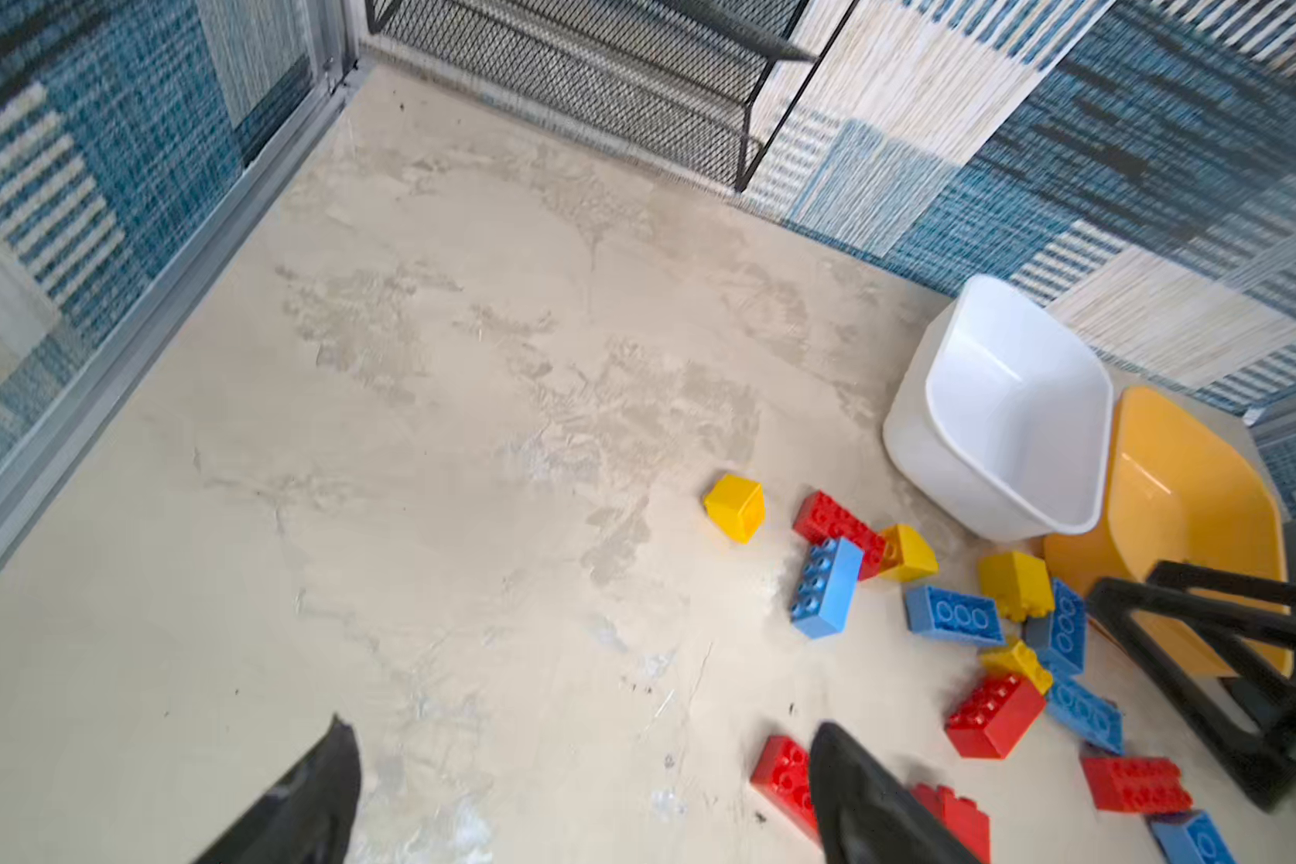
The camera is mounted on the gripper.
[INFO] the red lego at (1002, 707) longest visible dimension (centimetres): 7.0
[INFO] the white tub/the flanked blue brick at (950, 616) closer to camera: flanked blue brick
